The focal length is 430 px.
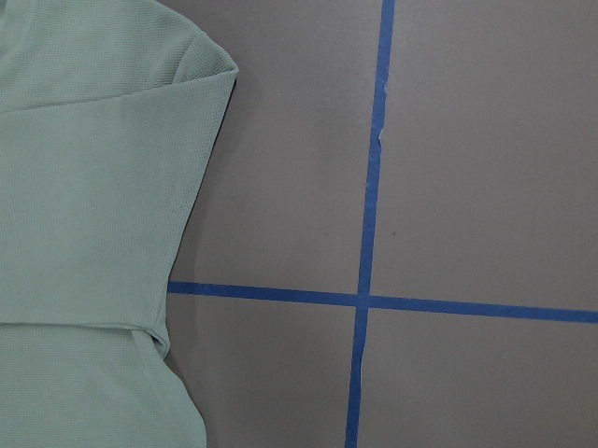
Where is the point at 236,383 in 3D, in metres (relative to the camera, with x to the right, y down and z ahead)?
(-0.052, 0.131, 0.352)

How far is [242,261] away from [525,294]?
0.233 metres

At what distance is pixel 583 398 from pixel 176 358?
337 millimetres

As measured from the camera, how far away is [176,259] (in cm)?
35.1

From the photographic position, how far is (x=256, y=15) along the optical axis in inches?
13.77

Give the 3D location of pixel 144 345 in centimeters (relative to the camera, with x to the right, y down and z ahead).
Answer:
(-12.2, 9.6, 33.8)

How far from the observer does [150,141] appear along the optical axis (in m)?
0.347

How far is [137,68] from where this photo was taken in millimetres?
349

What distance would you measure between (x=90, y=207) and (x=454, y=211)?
0.294m

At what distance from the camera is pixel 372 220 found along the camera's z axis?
0.352 m

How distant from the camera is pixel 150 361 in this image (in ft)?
1.109

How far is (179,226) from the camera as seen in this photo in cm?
34.4

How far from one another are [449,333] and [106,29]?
0.373 meters

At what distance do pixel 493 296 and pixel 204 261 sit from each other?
23.8cm

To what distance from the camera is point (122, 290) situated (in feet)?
1.117

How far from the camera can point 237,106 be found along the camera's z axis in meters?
0.351

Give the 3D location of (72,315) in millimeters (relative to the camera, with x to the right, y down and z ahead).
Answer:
(-183, 74, 347)

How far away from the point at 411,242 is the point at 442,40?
0.166m
